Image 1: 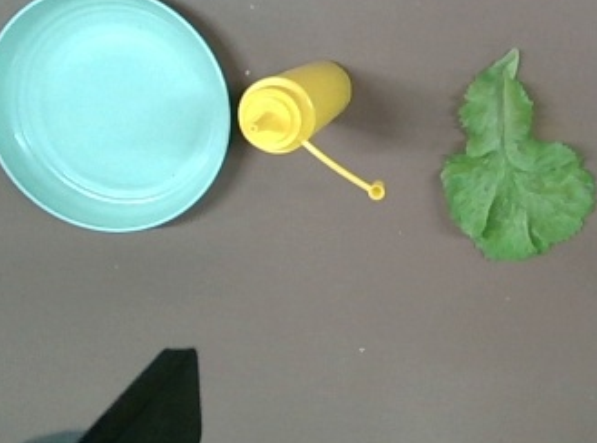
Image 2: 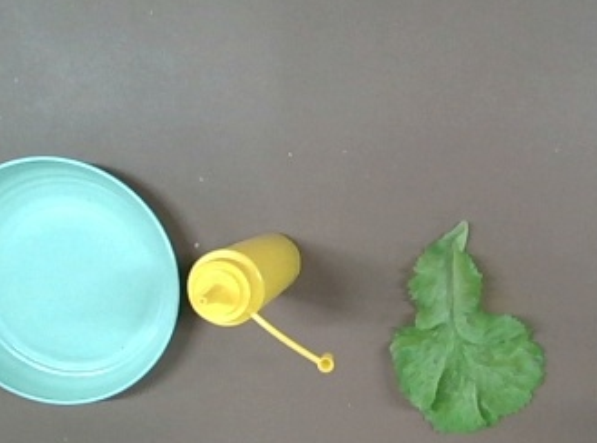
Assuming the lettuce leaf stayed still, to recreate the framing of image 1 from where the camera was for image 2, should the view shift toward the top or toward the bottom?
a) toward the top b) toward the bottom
b
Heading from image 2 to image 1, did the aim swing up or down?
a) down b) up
a
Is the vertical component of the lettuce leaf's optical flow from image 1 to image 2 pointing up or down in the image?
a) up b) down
b
